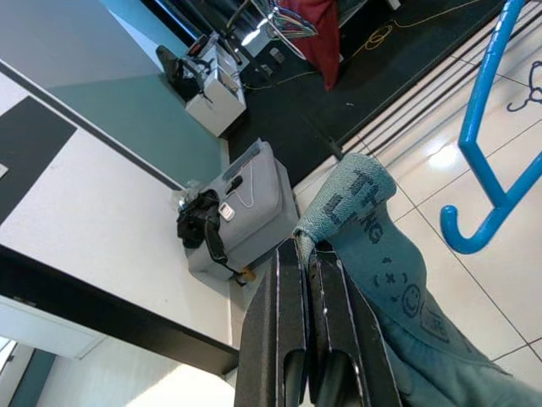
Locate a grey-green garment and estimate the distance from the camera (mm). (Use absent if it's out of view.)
(x=385, y=255), 129 millimeters
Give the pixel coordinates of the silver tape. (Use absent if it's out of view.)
absent
